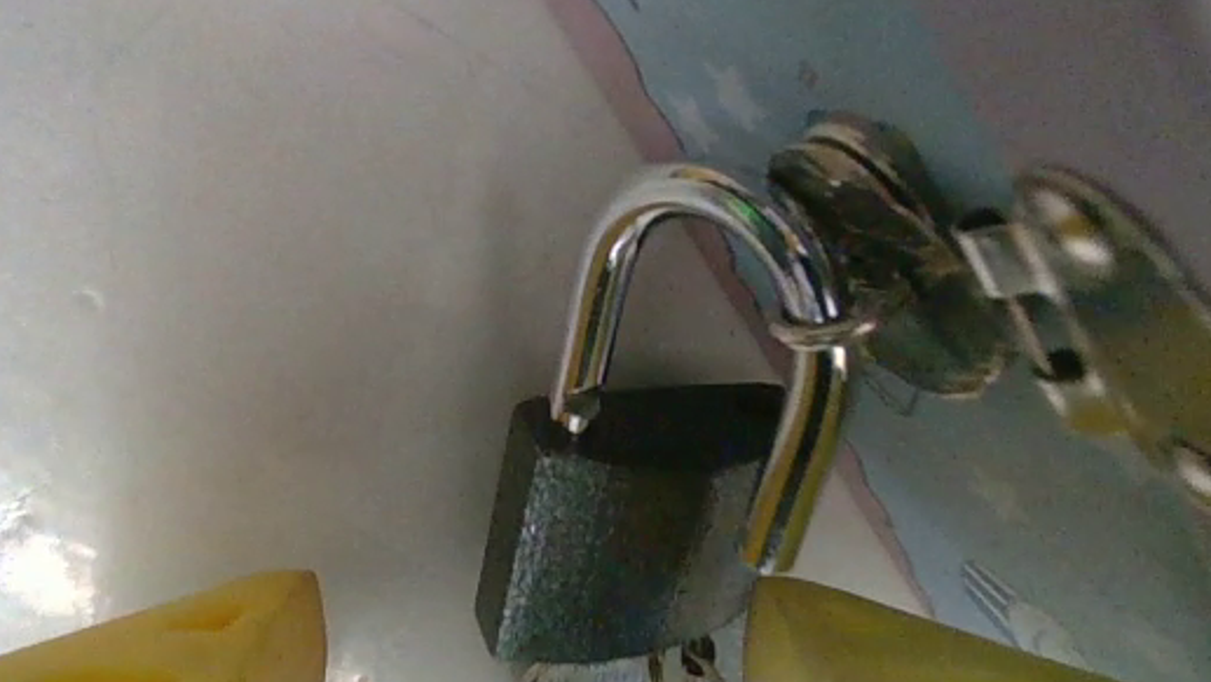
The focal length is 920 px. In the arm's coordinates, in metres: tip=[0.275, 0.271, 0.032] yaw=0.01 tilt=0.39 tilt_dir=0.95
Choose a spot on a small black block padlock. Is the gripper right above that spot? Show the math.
Small black block padlock: pixel (617, 523)
Spot straight below the gripper: (540, 620)
Gap right in the picture: about 0.007 m
Gap up in the picture: about 0.011 m
Picture right, in the arm's axes = (cos(yaw), sin(yaw)) = (cos(0.01), sin(0.01)) = (1.000, 0.010)
Picture up, in the arm's axes = (-sin(yaw), cos(yaw)) = (-0.010, 1.000)
Move = gap right * picture right + gap up * picture up = 0.007 * (1.000, 0.010) + 0.011 * (-0.010, 1.000) = (0.007, 0.011) m
Target = tip + move = (0.275, 0.271) + (0.007, 0.011) = (0.282, 0.282) m
Distance to move = sqrt(0.007^2 + 0.011^2) = 0.013 m
Lined up (within 0.02 m)? 0.013 < 0.02, so yes
